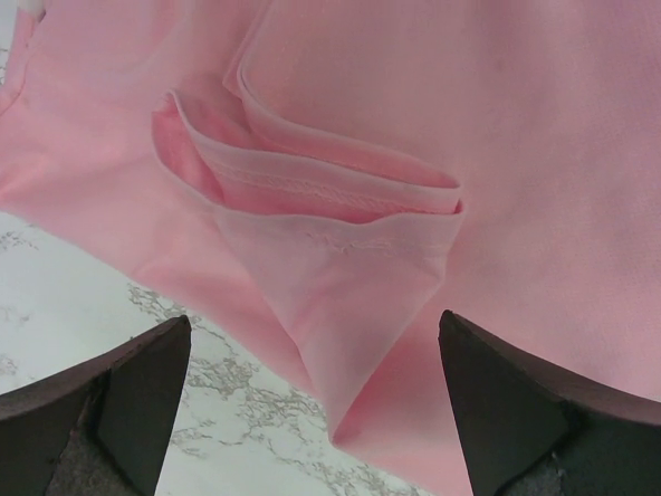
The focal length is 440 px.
Prompt: if the hand moves 0.075 metres straight ahead, does it still fall short of the pink cloth at pixel column 327, row 173
Response: no

